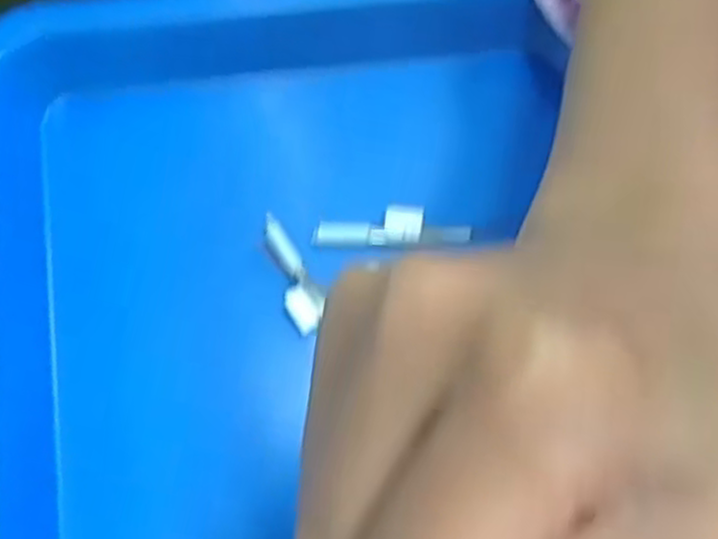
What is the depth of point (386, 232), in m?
0.285
